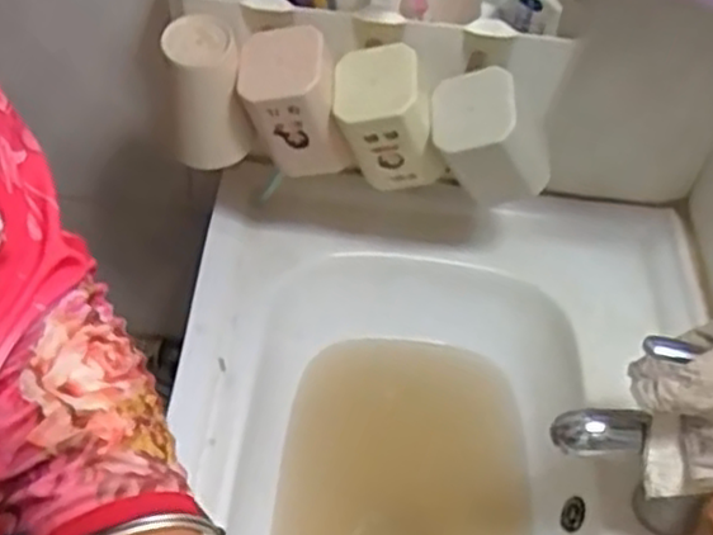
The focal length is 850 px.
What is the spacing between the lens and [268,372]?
0.780m

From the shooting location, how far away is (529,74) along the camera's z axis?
2.284ft

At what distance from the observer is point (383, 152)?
26.88 inches

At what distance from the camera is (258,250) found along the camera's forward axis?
80.6 centimetres

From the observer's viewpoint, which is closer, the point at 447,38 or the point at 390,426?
the point at 447,38

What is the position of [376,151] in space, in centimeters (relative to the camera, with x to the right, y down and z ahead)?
(1.5, -9.1, 68.0)

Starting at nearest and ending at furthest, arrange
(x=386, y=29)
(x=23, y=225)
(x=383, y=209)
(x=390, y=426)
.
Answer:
(x=23, y=225) < (x=386, y=29) < (x=390, y=426) < (x=383, y=209)

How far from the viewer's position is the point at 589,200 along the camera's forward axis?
2.840 feet

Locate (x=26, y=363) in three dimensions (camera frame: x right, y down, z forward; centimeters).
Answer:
(-12.5, 3.6, 31.6)

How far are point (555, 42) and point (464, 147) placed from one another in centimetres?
10.4

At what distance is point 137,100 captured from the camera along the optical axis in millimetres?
771

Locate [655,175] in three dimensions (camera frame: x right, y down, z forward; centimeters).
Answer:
(27.9, -8.5, 82.2)

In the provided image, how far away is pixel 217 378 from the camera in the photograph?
2.300 feet

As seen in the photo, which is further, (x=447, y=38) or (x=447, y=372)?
(x=447, y=372)

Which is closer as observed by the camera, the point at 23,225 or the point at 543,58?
the point at 23,225

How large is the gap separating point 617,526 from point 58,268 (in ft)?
1.676

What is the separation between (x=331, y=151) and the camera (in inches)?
27.11

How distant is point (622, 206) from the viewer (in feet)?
2.829

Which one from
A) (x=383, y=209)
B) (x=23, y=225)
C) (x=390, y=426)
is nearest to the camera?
(x=23, y=225)

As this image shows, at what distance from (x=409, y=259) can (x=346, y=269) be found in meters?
0.060

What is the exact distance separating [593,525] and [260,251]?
379mm

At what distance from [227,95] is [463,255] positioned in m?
0.297
